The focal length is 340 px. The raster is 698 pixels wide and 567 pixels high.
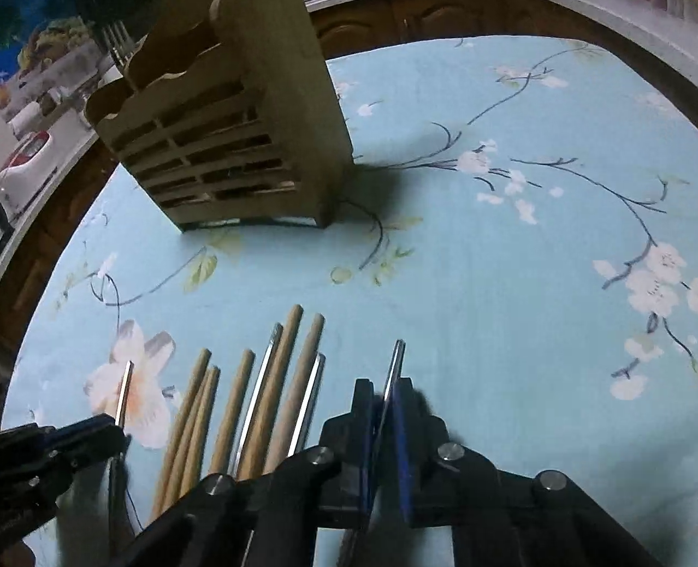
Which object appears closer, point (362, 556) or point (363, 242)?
point (362, 556)

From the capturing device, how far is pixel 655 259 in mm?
112

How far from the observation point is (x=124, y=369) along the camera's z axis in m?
0.185

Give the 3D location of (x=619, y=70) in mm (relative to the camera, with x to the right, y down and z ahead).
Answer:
(288, -246, 222)

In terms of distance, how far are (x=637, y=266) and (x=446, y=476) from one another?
13.6 centimetres

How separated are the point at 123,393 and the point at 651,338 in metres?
0.288

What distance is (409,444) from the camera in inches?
2.89

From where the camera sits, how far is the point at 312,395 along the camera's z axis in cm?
13.5

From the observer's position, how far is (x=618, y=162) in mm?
152

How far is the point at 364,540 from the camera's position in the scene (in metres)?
0.095

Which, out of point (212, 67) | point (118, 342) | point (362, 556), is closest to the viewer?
point (362, 556)

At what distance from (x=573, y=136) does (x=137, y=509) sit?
1.164 ft

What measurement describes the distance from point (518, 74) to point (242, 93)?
0.264m

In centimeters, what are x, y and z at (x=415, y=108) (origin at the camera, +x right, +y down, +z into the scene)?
(5.1, -14.3, 24.5)

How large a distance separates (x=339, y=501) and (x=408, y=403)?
0.139 ft

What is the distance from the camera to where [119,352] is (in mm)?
197

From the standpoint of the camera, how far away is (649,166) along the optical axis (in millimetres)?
143

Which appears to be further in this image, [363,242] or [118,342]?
[118,342]

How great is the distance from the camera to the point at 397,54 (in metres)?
0.342

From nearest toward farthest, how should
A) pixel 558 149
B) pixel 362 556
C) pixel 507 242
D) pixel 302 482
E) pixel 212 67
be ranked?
1. pixel 302 482
2. pixel 362 556
3. pixel 212 67
4. pixel 507 242
5. pixel 558 149

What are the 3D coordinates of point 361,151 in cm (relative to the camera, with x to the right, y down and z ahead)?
(0.7, -9.4, 22.7)

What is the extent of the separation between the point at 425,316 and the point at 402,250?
0.128 ft

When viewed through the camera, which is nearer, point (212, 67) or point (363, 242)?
point (212, 67)
